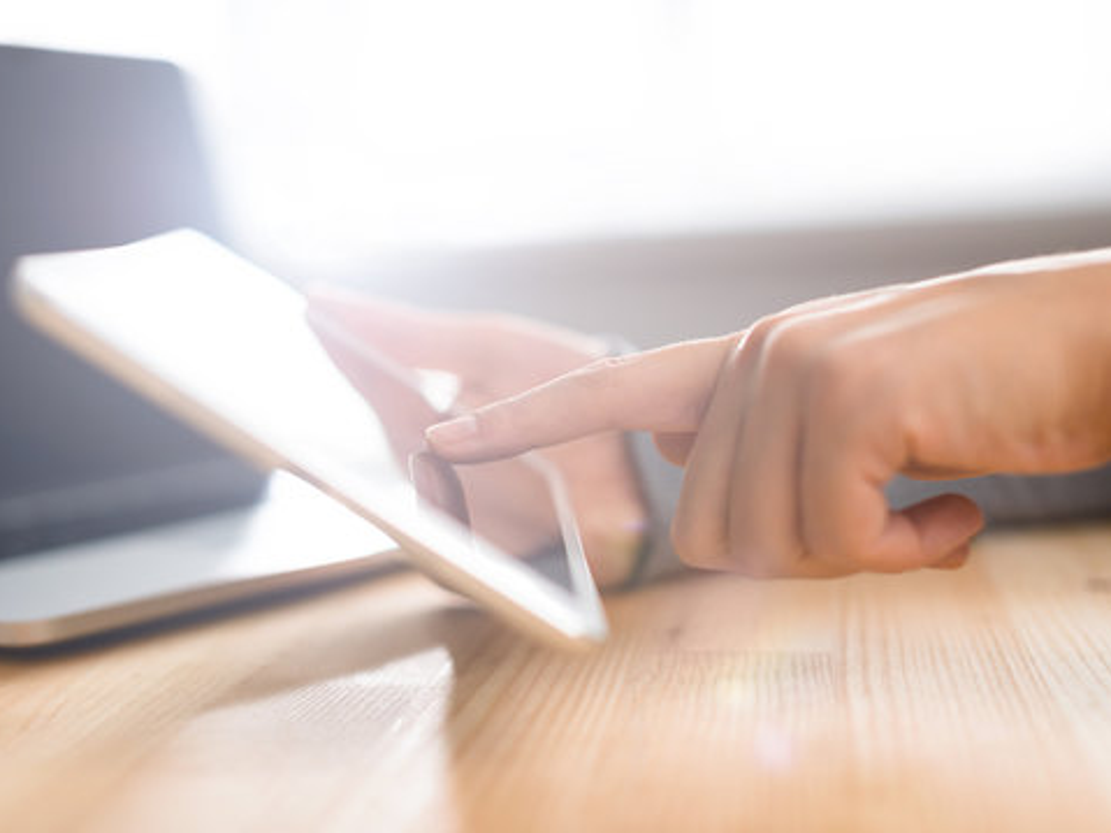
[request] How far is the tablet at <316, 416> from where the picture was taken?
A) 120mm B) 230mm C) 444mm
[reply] C
